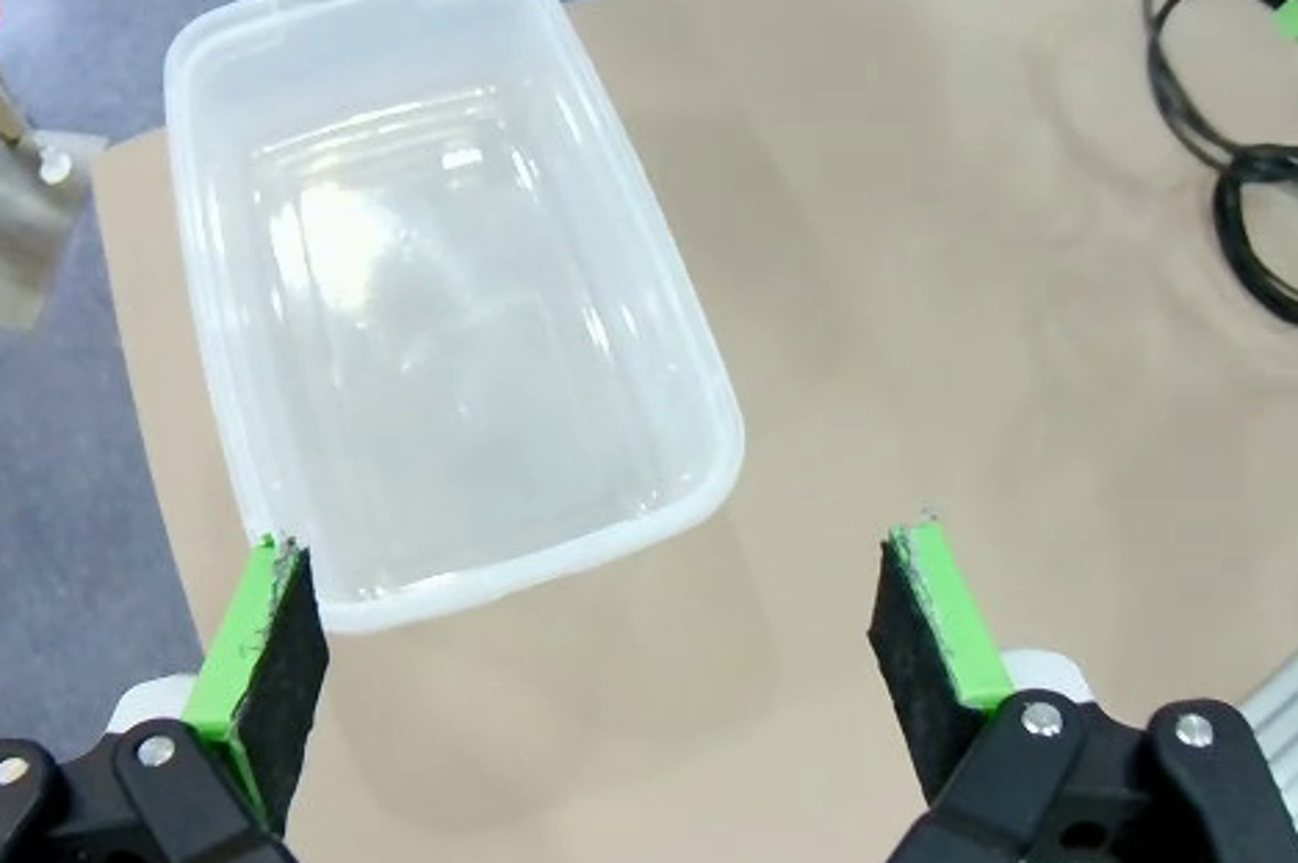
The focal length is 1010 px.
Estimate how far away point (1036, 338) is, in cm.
57.3
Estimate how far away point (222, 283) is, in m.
0.437
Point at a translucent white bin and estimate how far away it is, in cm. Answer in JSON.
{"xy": [469, 377], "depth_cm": 53.3}
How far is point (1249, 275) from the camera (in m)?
0.593
